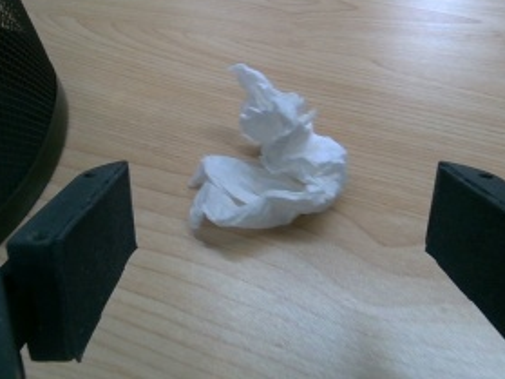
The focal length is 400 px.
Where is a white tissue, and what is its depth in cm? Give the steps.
Pixel: (256, 194)
Opposite edges: (251, 227), (298, 95)
Size in pixels = √((298 − 251)² + (227 − 95)²) = 140 px
Actual size ≈ 5.5 cm
Distance from the camera = focal length × actual size / size in pixels = 400 × 5.5 / 140 = 15.7 cm
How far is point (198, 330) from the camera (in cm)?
14.0
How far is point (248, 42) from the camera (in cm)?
23.9
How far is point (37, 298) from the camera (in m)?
0.065
